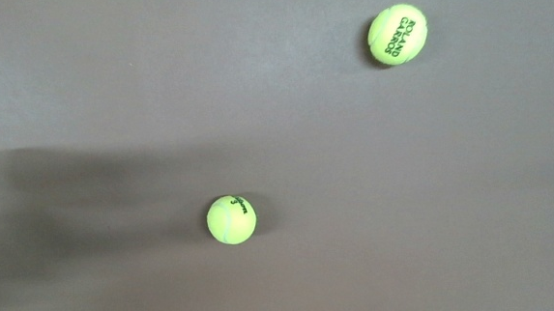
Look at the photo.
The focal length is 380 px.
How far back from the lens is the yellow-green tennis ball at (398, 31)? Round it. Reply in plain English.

Around 43 centimetres.

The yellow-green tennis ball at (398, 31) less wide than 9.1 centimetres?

yes

